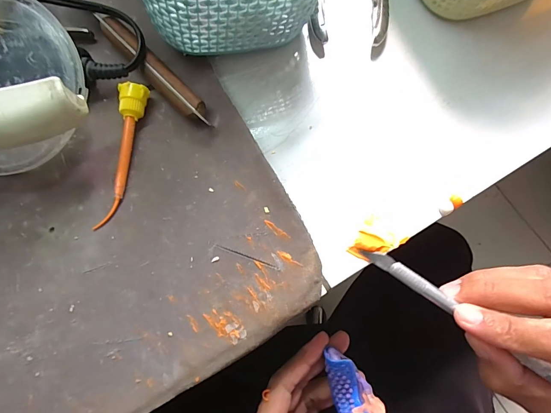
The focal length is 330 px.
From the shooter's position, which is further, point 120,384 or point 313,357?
point 313,357

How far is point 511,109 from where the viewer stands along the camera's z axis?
8.91 inches

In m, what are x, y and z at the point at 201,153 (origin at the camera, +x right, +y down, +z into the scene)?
(-0.046, -0.033, 0.204)

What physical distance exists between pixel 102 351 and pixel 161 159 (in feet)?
0.368

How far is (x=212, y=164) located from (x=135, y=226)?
0.059 m

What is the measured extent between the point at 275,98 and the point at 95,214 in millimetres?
134

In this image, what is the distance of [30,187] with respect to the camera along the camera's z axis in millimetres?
194

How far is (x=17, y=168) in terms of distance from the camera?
0.631 feet

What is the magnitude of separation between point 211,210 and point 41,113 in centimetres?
9.6

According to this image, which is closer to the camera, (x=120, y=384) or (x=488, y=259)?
(x=120, y=384)

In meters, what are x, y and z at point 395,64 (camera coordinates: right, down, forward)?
(0.082, -0.098, 0.231)

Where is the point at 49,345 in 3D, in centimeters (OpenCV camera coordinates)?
(-12.0, 7.4, 17.1)

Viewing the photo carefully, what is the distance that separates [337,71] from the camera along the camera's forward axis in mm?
228

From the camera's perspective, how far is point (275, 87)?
22.3 cm

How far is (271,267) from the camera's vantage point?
188 mm

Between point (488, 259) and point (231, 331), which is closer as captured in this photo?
point (231, 331)

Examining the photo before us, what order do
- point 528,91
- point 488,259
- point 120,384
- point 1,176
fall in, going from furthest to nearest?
point 488,259 > point 528,91 > point 1,176 > point 120,384

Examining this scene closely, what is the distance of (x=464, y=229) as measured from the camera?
98.2 cm

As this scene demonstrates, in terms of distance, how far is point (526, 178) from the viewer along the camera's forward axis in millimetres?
1014

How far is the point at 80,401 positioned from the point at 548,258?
46.84 inches

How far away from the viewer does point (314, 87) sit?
223 millimetres

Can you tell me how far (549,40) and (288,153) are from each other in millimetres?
203

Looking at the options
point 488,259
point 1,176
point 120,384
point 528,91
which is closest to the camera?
point 120,384
